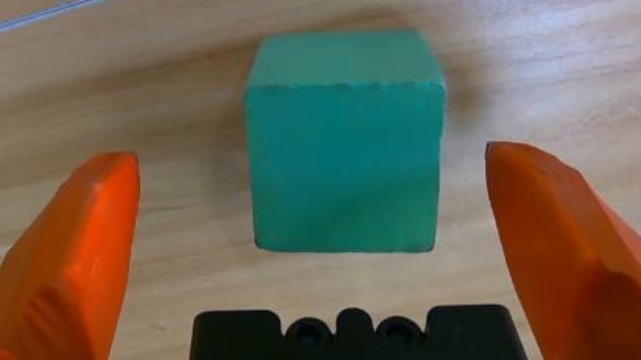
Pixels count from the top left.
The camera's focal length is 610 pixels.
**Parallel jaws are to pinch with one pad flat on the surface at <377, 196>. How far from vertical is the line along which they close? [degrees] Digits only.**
2

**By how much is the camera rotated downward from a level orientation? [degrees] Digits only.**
61

